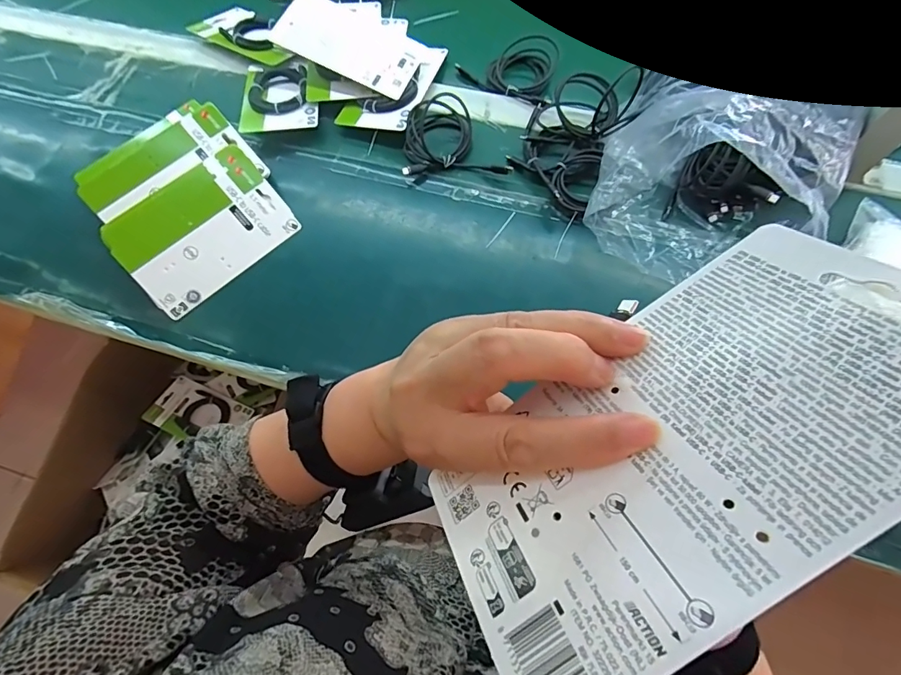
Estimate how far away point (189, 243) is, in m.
0.52
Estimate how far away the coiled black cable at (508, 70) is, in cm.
61.4
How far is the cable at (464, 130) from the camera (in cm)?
55.2
